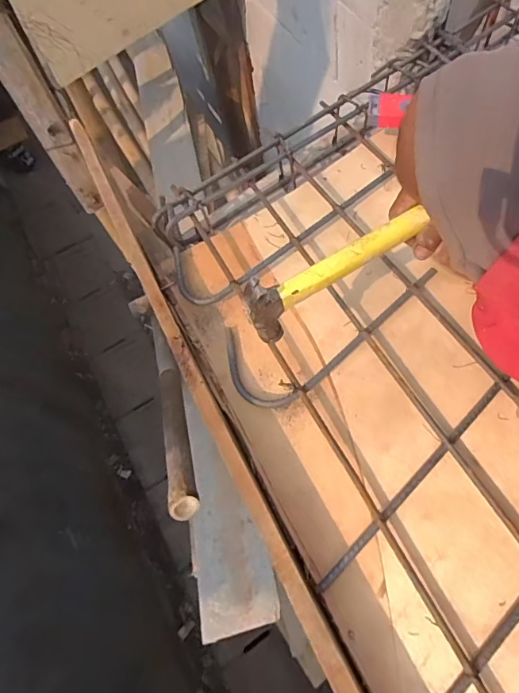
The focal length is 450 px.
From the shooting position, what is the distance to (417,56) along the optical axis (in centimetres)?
78.3

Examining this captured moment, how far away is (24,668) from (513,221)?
7.590 feet

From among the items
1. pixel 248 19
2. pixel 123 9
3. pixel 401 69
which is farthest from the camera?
pixel 248 19

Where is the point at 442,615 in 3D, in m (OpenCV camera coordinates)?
(0.193, 0.276, 0.487)

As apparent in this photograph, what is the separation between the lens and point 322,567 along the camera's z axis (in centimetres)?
51.8

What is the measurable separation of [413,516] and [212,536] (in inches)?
26.95

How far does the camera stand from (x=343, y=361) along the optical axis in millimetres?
605

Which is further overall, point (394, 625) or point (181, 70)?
point (181, 70)

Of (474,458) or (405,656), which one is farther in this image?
(474,458)

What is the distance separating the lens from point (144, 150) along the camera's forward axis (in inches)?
72.54

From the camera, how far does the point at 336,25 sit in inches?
37.36

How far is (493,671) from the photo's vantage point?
0.464 m

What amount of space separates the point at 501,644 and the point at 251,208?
0.682 metres

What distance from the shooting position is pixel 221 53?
187.4 centimetres

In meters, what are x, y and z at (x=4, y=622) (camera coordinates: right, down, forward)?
(-0.938, 1.016, 1.952)

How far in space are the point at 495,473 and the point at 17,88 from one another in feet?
3.039

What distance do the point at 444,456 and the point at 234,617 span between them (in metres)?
0.698

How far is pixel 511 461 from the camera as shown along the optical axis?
53.7 cm

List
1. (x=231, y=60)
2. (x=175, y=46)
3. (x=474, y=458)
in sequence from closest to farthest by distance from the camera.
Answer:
(x=474, y=458)
(x=231, y=60)
(x=175, y=46)

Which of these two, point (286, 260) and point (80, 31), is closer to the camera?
point (286, 260)

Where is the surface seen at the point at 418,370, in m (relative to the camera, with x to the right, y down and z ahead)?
(0.213, 0.031, 0.586)

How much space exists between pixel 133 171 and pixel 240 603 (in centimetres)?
150.1

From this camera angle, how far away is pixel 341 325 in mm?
627
